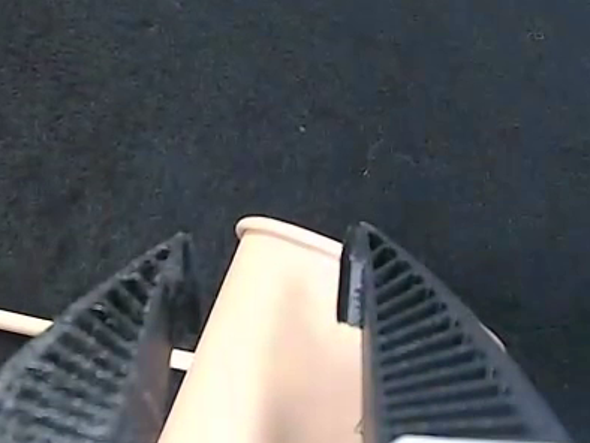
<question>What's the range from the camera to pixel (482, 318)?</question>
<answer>9.1 inches</answer>
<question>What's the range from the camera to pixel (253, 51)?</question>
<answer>10.5 inches</answer>
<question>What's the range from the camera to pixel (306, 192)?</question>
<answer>9.5 inches</answer>
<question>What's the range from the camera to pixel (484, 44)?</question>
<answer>10.8 inches</answer>
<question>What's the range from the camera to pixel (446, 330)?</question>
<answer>4.3 inches</answer>
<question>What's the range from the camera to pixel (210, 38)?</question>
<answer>10.6 inches</answer>
